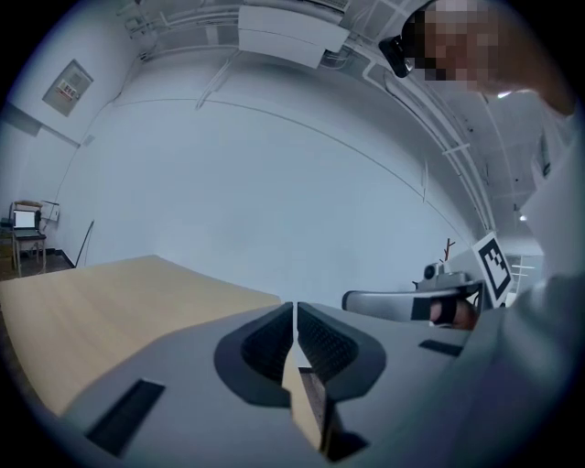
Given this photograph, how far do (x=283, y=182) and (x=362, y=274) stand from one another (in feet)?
3.27

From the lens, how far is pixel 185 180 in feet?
2.67

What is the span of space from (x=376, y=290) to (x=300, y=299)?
74.9 centimetres

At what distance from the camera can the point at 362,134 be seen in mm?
1102

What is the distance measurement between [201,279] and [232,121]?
3.920 ft

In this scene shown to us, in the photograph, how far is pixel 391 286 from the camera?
1.18 metres

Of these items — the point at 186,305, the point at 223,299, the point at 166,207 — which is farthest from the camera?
the point at 166,207

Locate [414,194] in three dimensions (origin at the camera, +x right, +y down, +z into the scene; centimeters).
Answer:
(138.6, -45.0, 124.4)

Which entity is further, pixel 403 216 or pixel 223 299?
pixel 403 216

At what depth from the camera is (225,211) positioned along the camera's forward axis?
0.88m

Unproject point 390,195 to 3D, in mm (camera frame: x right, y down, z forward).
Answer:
(954, -376, 1158)

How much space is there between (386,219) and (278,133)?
47.43 inches

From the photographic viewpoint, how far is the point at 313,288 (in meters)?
1.01

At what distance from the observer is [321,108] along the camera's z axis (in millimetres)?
1020

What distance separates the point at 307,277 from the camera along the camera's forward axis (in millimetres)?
995

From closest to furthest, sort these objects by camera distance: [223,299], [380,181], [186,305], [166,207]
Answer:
1. [186,305]
2. [223,299]
3. [166,207]
4. [380,181]

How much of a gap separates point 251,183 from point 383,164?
4.125 feet

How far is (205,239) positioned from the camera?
0.85m

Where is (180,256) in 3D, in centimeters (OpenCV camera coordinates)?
(-78.7, 16.2, 81.3)

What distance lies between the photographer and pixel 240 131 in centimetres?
88.4

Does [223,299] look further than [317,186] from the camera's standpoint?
No

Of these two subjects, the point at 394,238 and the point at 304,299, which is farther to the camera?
the point at 394,238

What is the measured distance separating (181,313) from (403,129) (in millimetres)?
2682
